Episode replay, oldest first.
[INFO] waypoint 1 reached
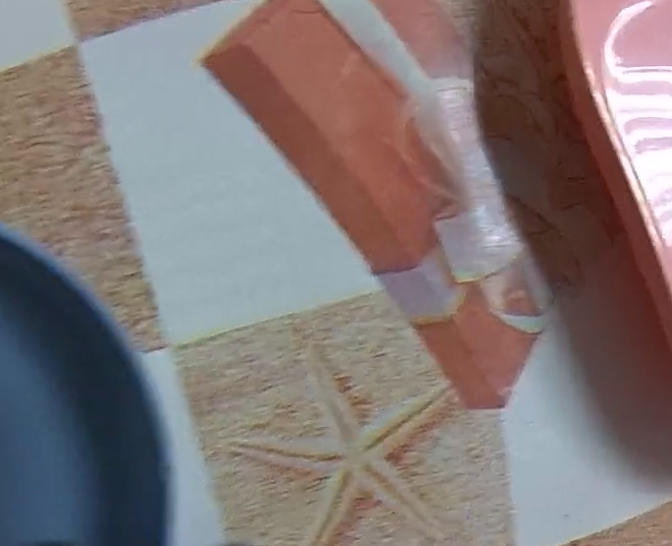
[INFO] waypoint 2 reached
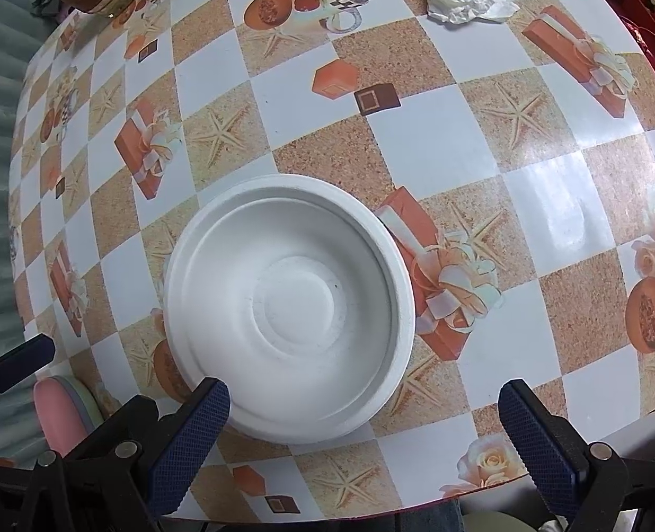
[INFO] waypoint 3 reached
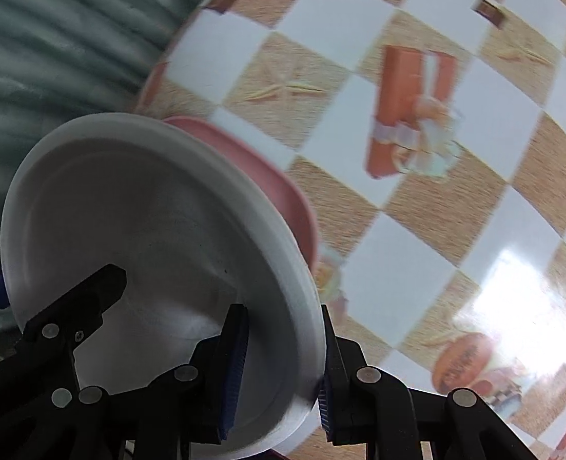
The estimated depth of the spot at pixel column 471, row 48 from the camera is 16.2 centimeters.
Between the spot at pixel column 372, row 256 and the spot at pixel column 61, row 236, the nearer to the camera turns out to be the spot at pixel column 61, row 236.
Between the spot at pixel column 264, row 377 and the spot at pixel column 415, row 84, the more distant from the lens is the spot at pixel column 415, row 84.
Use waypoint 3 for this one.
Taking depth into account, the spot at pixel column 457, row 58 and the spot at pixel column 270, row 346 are 20.6 centimeters apart.
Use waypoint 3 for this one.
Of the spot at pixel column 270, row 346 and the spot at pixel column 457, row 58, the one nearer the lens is the spot at pixel column 270, row 346.
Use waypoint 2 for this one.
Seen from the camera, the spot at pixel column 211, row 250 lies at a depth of 15.4 centimeters.
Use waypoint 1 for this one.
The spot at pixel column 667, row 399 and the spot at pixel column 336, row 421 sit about 9.2 centimeters from each other.
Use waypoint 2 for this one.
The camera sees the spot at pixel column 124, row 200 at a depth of 22.0 centimeters.
